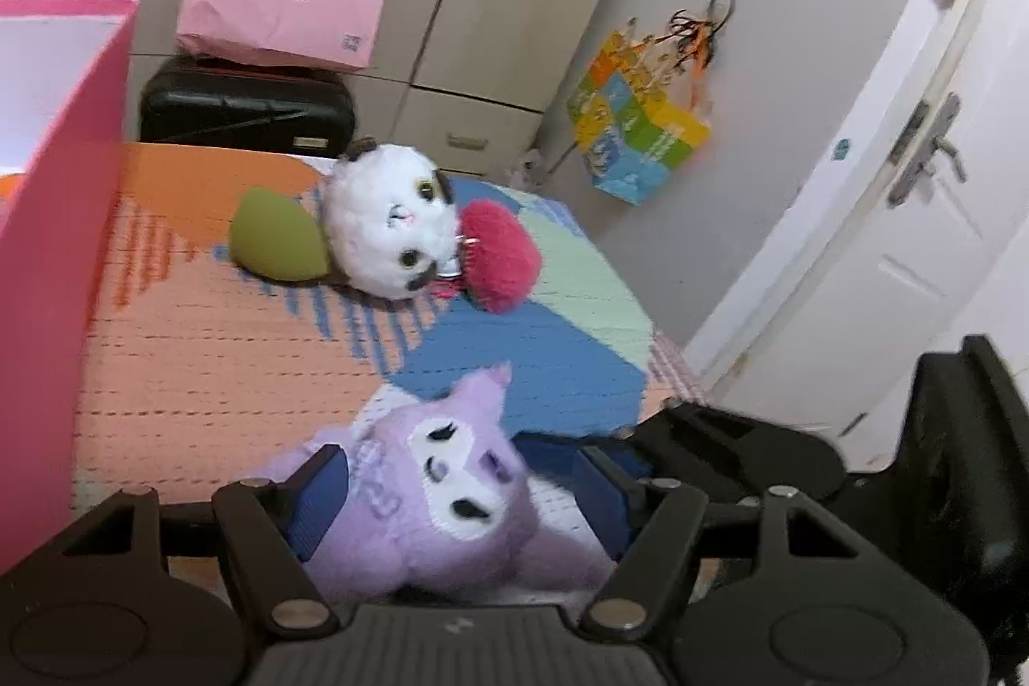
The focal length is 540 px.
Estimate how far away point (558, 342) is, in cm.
31.3
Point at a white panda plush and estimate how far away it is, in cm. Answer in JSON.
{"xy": [387, 224], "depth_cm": 24.1}
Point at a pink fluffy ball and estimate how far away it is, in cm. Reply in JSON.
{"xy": [499, 257], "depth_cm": 29.4}
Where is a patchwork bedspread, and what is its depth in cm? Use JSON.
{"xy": [217, 354], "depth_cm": 21.9}
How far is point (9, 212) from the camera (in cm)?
8.5
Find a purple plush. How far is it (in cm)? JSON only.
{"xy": [442, 506], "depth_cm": 15.5}
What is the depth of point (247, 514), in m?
0.088
